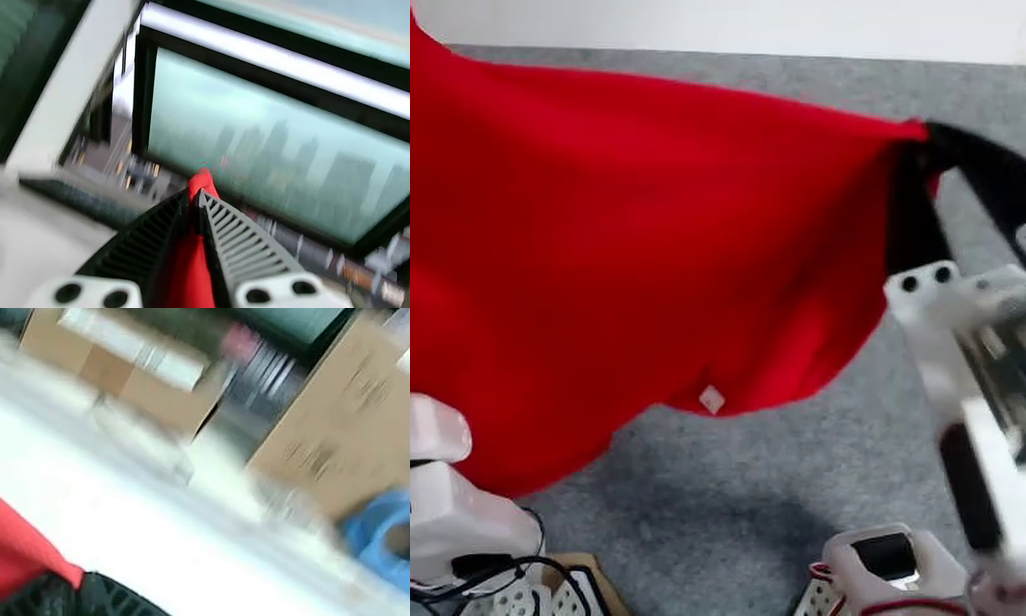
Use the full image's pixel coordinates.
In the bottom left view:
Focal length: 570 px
What is the distance between the camera and the surface at <24, 467>? Answer in metres.
0.522 m
The surface at <116, 465> — depth? Answer in metres.
0.537 m
How long would a straight line from the surface at <9, 615> to the surface at <362, 428> be? Answer in metres.
0.512 m
how far away is the surface at <362, 428> from the camera in this shot
Answer in metres.
0.578 m
Is the surface at <80, 392> farther from the camera than the surface at <219, 449>? (yes/no)
No
the surface at <9, 615> further from lens than the surface at <328, 367>
(yes/no)
No
What distance separates the surface at <80, 392> from the surface at <24, 467>? Answer in metres.
0.092 m
